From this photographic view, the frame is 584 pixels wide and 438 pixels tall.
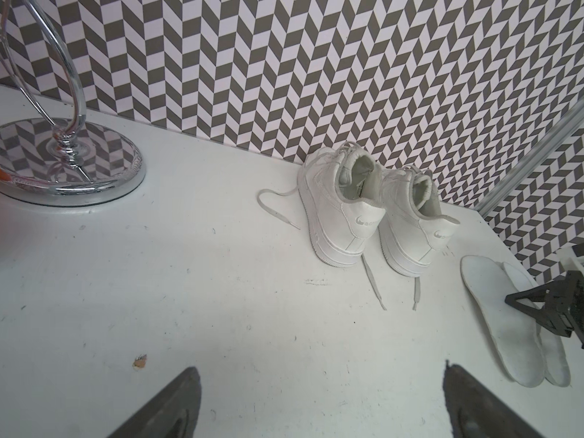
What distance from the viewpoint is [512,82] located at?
1.739ft

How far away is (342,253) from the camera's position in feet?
1.158

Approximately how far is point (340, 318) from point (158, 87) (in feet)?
1.522

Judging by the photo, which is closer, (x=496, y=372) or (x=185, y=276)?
(x=185, y=276)

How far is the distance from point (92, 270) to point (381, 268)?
38.9cm

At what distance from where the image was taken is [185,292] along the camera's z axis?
0.273 metres

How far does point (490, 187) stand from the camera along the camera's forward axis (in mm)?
738

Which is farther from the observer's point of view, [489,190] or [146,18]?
[489,190]

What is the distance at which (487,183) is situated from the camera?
0.720 m

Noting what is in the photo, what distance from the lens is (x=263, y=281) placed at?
0.315 metres

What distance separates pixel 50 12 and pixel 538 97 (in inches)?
36.87

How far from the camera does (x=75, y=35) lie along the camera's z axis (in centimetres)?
39.1

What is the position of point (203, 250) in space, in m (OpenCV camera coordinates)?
(-0.112, 0.040, 0.319)

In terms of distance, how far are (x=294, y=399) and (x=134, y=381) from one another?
0.467ft

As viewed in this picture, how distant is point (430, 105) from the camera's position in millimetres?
535

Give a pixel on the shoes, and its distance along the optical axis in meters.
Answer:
(336, 227), 0.341 meters

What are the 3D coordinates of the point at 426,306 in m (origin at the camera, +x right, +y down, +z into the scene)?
(0.219, 0.134, 0.383)
